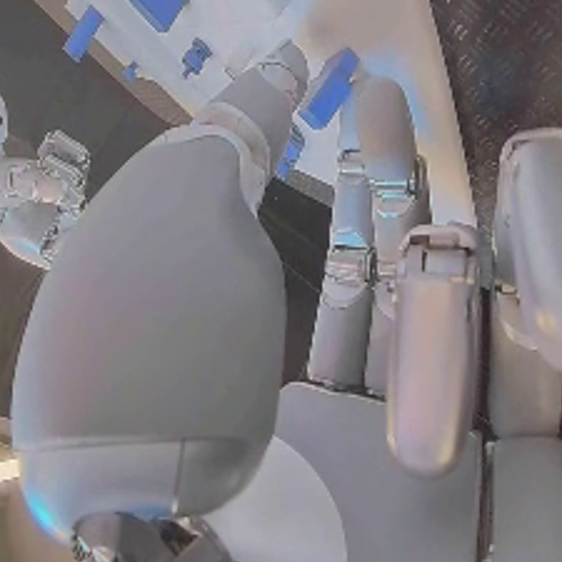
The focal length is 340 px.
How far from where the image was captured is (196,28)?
16.5cm

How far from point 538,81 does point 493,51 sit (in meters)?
0.015

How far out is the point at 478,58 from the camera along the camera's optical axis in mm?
80

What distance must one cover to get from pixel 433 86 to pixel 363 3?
0.115 feet

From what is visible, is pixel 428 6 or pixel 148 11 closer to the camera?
pixel 428 6

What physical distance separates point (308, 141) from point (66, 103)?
0.884 m

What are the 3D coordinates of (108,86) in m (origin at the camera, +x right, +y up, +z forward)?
(-0.487, 0.408, 0.797)

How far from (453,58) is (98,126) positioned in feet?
3.224

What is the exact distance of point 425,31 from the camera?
3.24 inches

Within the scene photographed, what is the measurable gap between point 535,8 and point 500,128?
4.7 centimetres

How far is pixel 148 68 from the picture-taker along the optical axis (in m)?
0.262

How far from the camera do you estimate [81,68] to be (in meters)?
0.747

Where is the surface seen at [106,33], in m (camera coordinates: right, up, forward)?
(-0.162, 0.168, 0.244)

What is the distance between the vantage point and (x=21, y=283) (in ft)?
3.099

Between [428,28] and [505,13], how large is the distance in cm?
2.5

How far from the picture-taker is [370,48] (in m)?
0.101

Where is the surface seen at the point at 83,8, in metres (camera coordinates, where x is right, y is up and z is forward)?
(-0.194, 0.195, 0.244)

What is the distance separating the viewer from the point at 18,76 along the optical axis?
68.6cm

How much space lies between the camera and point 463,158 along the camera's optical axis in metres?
0.127
